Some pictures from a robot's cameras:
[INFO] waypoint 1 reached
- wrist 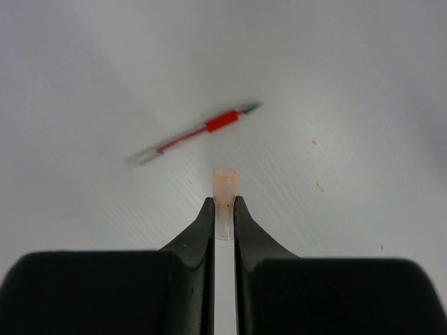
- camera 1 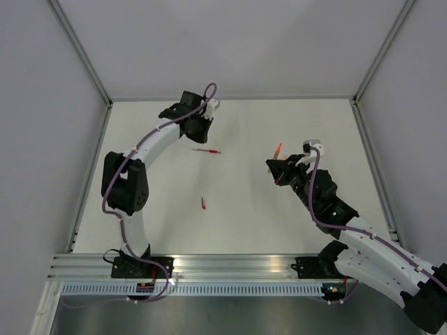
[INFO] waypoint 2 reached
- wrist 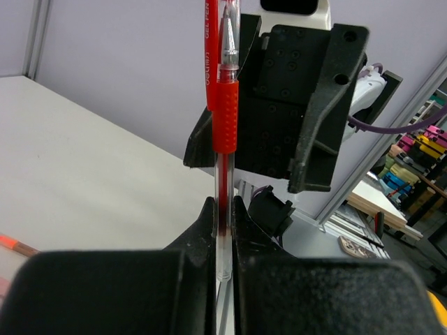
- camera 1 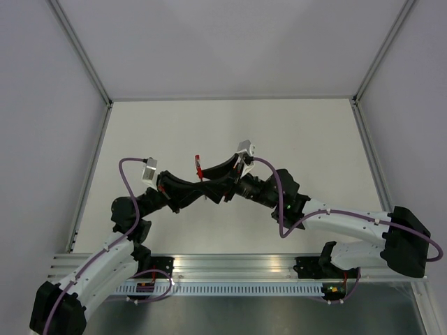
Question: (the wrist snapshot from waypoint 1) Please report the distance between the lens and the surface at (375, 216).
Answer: 274 mm

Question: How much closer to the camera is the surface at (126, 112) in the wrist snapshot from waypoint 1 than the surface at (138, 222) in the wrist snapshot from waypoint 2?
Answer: 277 mm

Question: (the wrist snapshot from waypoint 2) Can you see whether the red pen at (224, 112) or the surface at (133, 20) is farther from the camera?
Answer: The surface at (133, 20)

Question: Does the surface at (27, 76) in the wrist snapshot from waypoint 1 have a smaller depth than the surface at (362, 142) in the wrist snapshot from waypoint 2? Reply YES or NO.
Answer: YES

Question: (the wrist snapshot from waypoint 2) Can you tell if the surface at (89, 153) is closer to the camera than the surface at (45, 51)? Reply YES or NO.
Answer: YES

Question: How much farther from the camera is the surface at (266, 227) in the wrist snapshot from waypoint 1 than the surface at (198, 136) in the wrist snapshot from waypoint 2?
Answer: 149 mm

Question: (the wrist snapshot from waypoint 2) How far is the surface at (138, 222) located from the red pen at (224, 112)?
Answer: 457 mm

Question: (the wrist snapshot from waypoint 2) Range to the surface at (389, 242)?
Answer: 3454 mm

